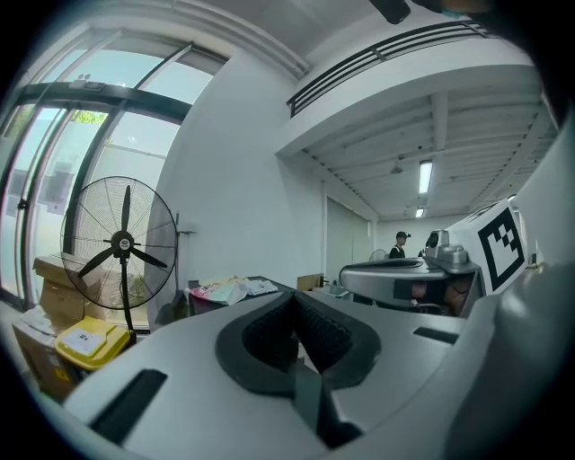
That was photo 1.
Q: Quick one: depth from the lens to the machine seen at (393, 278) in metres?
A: 0.10m
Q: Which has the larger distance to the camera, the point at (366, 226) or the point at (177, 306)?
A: the point at (366, 226)
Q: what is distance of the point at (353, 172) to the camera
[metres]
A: 2.35m
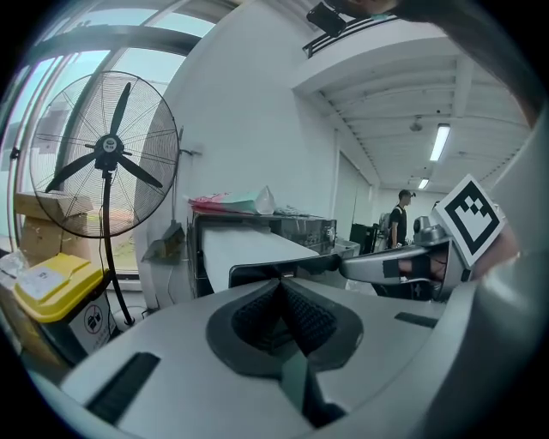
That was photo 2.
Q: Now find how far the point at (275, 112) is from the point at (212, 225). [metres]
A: 1.36m
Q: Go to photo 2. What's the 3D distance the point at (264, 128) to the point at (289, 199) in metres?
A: 0.74m
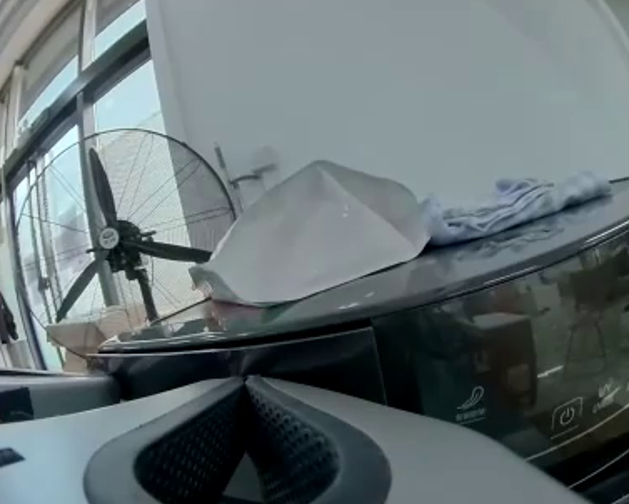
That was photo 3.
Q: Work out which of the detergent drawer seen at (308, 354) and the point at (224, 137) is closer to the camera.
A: the detergent drawer seen at (308, 354)
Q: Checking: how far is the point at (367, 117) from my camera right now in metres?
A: 0.79m
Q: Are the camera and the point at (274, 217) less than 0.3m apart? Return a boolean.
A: true
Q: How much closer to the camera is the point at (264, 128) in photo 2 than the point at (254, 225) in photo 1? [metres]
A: 0.36m
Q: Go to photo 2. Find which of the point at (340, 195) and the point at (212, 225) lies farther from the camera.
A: the point at (340, 195)
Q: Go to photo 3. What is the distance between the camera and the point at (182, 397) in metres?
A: 0.07m
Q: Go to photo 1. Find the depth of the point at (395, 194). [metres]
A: 2.93m
